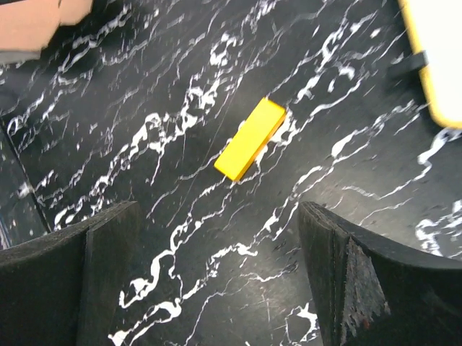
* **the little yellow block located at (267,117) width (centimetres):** 3.1
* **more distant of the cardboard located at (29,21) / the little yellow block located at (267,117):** cardboard
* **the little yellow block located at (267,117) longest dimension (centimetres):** 8.9
